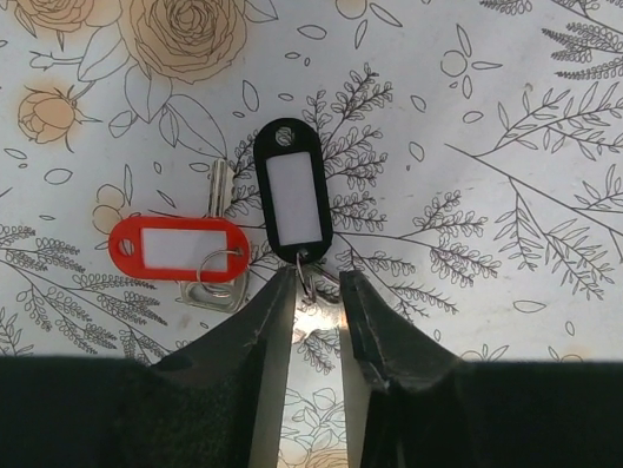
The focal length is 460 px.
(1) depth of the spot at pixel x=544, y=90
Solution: Maybe 0.141 meters.
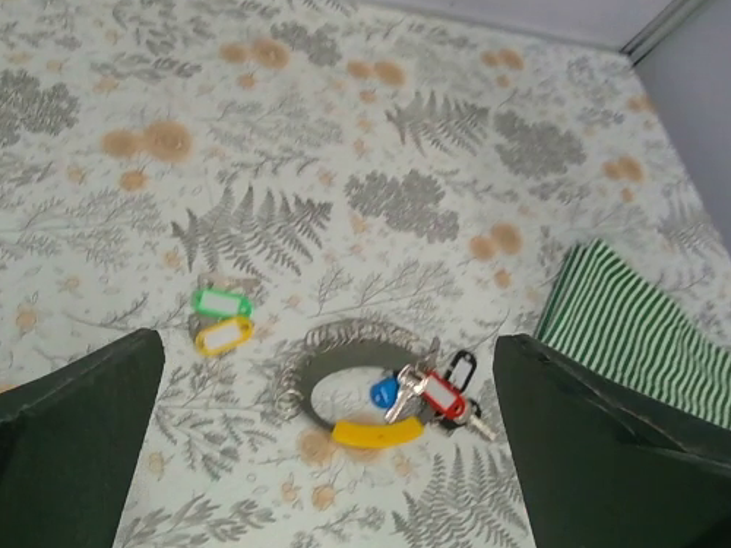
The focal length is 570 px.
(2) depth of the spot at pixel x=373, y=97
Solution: Maybe 0.647 meters.
